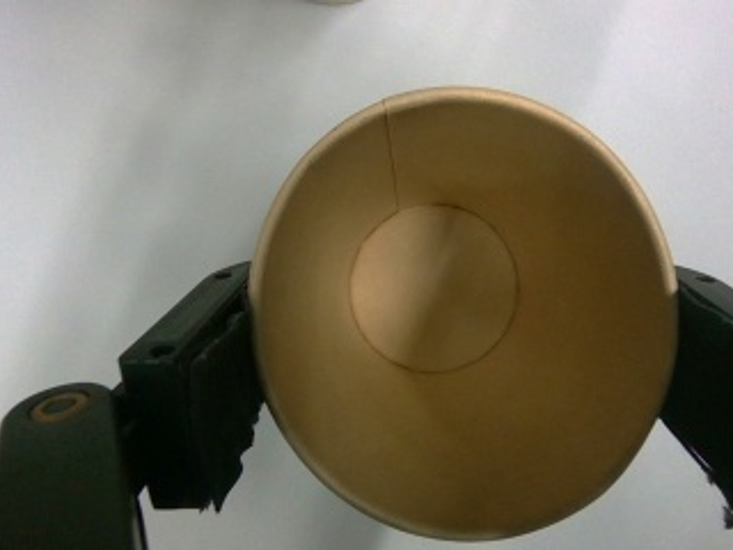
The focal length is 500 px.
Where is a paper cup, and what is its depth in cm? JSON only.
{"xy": [463, 310], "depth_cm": 15.7}
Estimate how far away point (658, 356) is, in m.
0.084
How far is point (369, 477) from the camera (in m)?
0.088
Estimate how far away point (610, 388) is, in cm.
9.2
